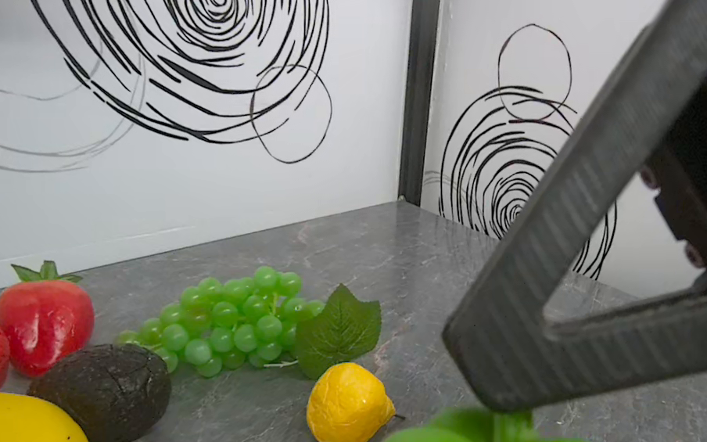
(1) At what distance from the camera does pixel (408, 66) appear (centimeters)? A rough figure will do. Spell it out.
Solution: eighty-seven centimetres
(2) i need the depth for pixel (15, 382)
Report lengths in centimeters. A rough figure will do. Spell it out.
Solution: forty-three centimetres
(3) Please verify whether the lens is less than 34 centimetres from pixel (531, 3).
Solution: no
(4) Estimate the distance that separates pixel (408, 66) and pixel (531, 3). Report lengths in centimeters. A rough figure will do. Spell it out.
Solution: twenty-one centimetres
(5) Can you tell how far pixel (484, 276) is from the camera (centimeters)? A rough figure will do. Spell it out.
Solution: eight centimetres
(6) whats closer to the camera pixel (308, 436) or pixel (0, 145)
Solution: pixel (308, 436)
